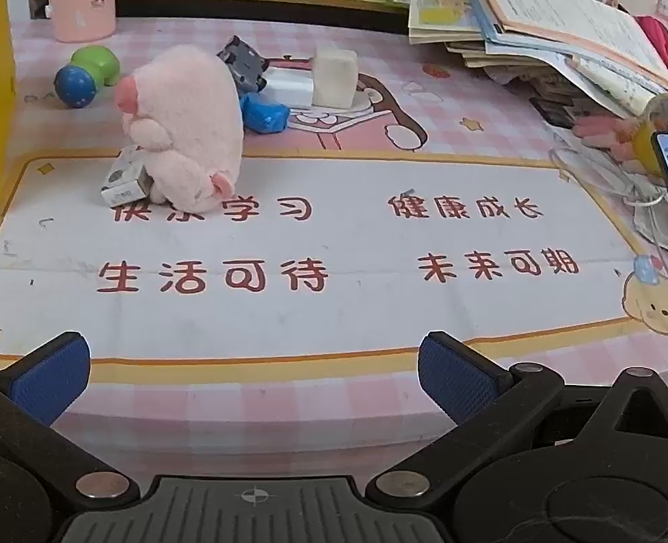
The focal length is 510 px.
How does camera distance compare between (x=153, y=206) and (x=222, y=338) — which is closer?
(x=222, y=338)

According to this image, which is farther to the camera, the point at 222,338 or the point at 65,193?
the point at 65,193

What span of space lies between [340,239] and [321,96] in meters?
0.191

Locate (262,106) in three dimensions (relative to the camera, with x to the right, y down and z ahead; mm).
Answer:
(-57, -136, 405)

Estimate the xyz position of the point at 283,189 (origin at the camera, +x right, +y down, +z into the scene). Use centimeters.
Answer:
(-3.6, -6.0, 36.5)

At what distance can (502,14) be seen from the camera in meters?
0.525

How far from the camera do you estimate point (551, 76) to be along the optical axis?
1.913 ft

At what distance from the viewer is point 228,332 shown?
0.872 ft

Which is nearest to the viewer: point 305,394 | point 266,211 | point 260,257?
point 305,394

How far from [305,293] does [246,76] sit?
0.220 meters

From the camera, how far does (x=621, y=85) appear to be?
49.2 cm

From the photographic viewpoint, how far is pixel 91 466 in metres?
0.060

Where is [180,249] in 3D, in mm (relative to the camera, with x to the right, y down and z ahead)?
(-93, -13, 302)

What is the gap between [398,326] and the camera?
0.291m

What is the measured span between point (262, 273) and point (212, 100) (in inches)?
4.25

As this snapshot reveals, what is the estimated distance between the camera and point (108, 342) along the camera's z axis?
0.800 feet

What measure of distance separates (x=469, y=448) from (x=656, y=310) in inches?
14.00

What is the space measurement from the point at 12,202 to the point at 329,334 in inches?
9.17

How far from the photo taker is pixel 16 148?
0.344m

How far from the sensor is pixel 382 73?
0.561 m

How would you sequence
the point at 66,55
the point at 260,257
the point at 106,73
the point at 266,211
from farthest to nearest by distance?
the point at 66,55
the point at 106,73
the point at 266,211
the point at 260,257

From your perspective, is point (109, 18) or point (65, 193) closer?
point (65, 193)

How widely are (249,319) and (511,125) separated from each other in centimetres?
38.8
